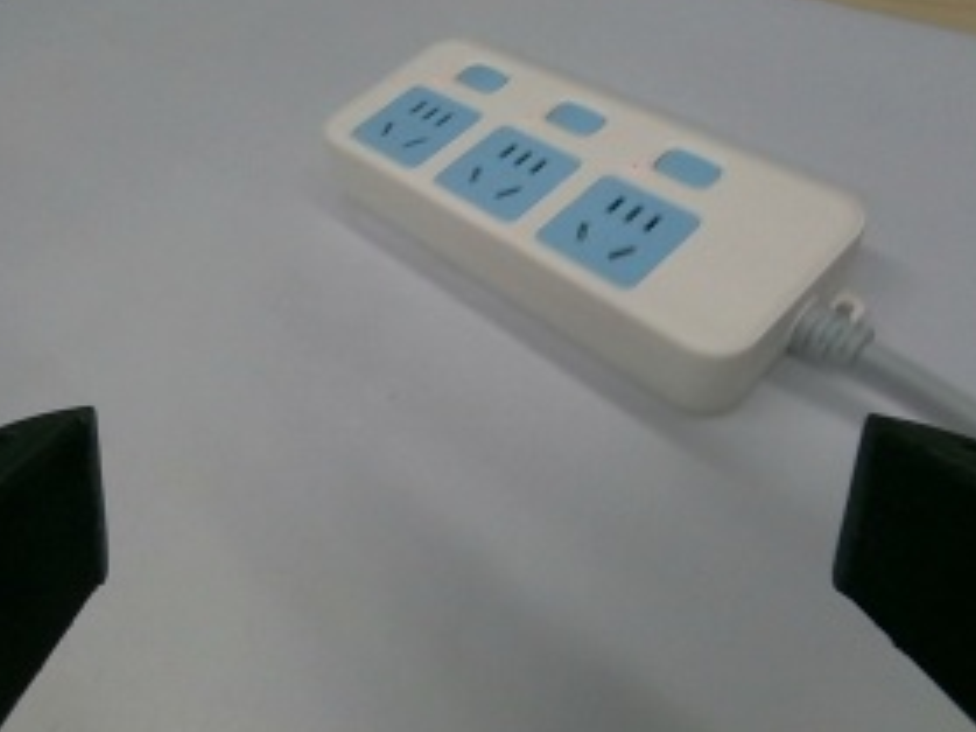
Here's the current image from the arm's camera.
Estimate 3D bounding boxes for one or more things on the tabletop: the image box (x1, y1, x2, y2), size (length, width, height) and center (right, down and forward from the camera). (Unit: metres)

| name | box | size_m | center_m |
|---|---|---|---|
| white power strip | [325, 42, 864, 413] | [0.161, 0.072, 0.029] | [0.023, -0.050, 0.249] |

